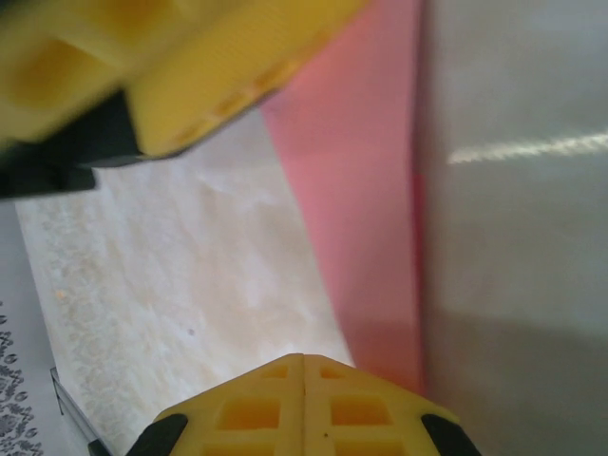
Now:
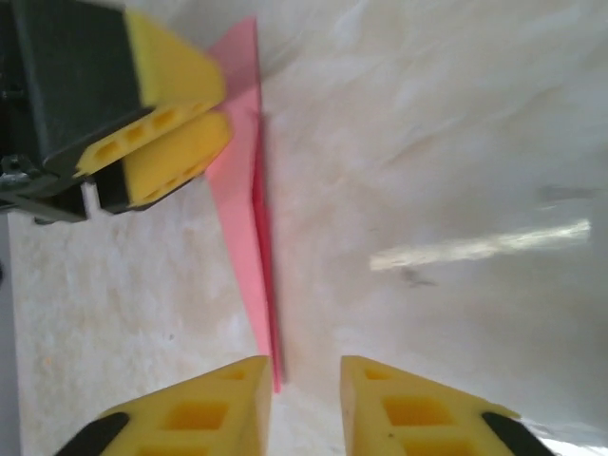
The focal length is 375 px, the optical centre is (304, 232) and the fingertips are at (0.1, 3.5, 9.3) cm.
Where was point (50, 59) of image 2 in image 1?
out of view
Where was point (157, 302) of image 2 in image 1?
[169, 279]
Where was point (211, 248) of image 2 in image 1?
[248, 229]
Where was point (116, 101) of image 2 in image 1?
out of view
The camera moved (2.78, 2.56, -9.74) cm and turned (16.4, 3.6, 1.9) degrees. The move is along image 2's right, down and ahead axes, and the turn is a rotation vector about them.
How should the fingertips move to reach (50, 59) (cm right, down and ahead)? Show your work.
In image 1: out of view, so can't triangulate
Depth ≈ 10.8 cm
Right of the camera = (x - centre x) · depth / focal length = (50 - 304) · 10.8 / 375 = -7.3 cm
Down from the camera = (y - centre y) · depth / focal length = (59 - 232) · 10.8 / 375 = -5.0 cm
From the fingertips = (right, down, depth) - fingertips = (-7.3, -5.0, 10.8) - (0.1, 3.5, 9.3) = (-7.4, -8.5, 1.5) cm
Between the fingers? no
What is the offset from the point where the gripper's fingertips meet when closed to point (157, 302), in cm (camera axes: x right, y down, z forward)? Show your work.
In image 1: (169, 279)
Lens distortion: small
With the camera's turn undone = (169, 279) rotated by (-16.4, -3.6, -1.9) degrees = (132, 404)
Shift in y = 404 - 302 = 102 px
Pixels from centre = 404 - 232 = 172 px
Depth = (focal length · move down - pixels from centre · move ahead) / shift = (375 · 2.56 - 172 · (-9.74)) / 102 = (960 - (-1675.28)) / 102 = 2635.28 / 102 = 25.8 cm
Right of the camera = (x - centre x) · depth / focal length = (157 - 304) · 25.8 / 375 = -10.1 cm
Down from the camera = (y - centre y) · depth / focal length = (302 - 232) · 25.8 / 375 = 4.8 cm
From the fingertips = (right, down, depth) - fingertips = (-10.1, 4.8, 25.8) - (0.1, 3.5, 9.3) = (-10.2, 1.3, 16.5) cm
Between the fingers? no
